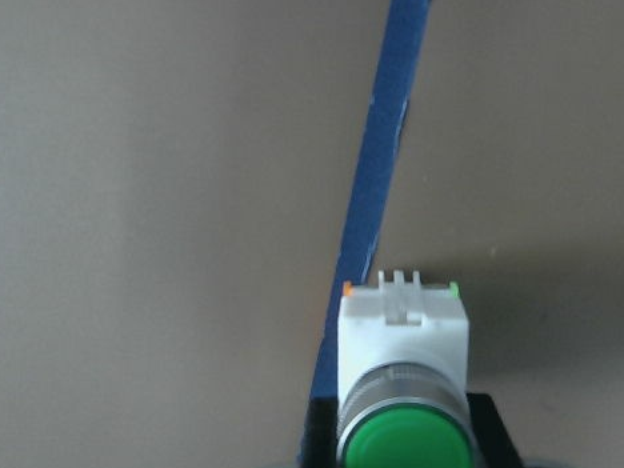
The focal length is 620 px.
The real-world distance between the spot at <247, 278> and the spot at <350, 186> is approximately 4 cm.
The z-distance from the camera to the spot at <503, 258> is 17 cm.
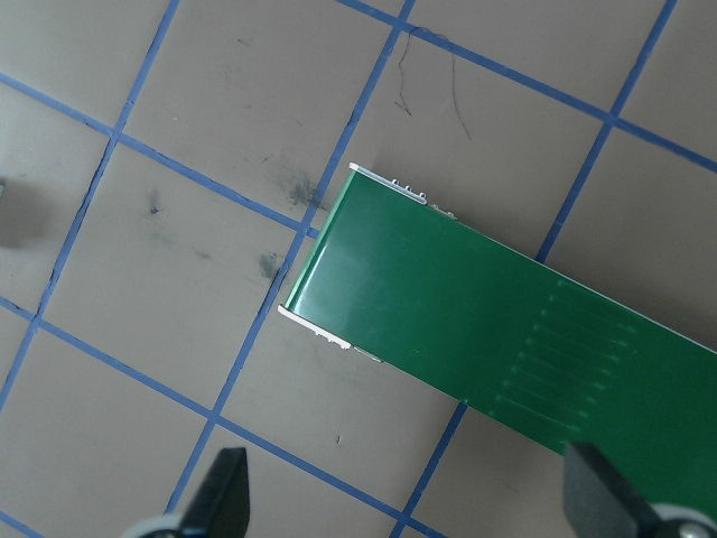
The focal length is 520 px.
The real-world distance between the spot at <635, 443> and the spot at <288, 192> is approximately 42 cm.
The z-distance from the camera to the spot at <635, 443> is 47 cm.
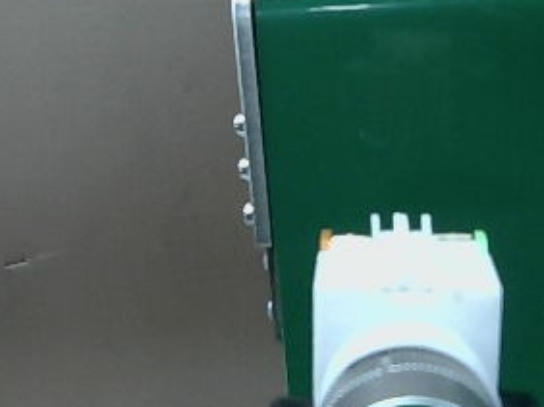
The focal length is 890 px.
The real-world distance between the spot at <288, 101> and the spot at <406, 89> is approximately 3 cm.
The z-distance from the camera to the spot at <406, 89> is 25 cm.
